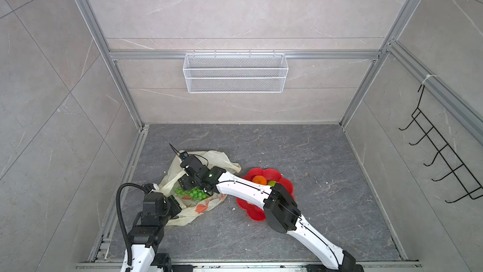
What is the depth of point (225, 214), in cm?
89.6
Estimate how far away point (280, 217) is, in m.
0.59
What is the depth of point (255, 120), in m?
1.26
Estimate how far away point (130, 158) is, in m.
1.14
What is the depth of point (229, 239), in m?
0.83
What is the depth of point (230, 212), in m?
0.90
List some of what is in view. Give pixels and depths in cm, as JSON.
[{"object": "aluminium frame rail", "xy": [143, 128], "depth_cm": 123.9}]
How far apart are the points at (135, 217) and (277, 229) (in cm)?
42.0
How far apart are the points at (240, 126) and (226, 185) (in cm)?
59.6
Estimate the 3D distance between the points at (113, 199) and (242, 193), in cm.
68.9
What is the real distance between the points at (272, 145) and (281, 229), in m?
0.57
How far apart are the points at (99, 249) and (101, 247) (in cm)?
0.8
